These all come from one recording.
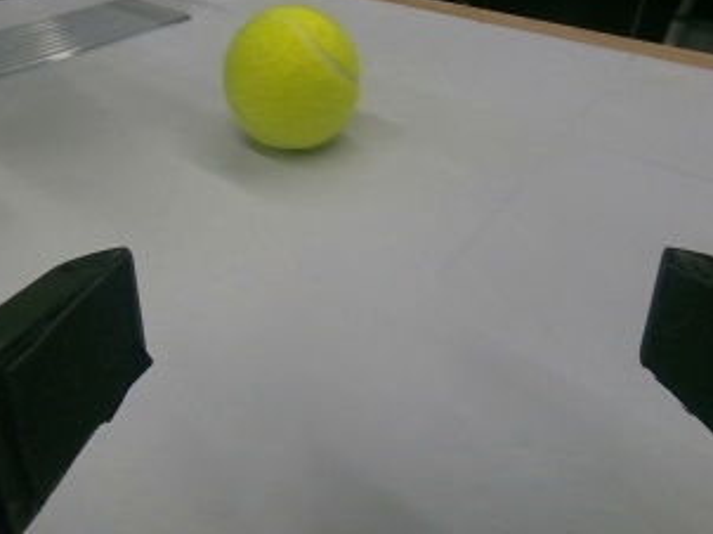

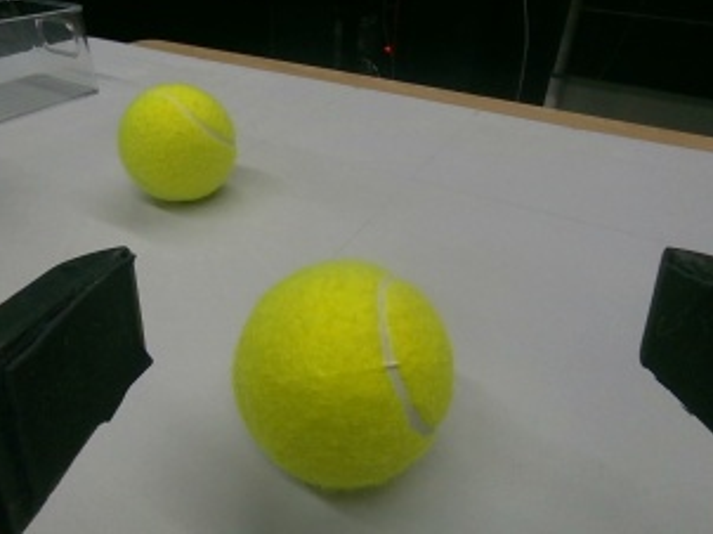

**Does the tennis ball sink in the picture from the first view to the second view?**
Yes

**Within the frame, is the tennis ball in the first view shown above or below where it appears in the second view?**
Above

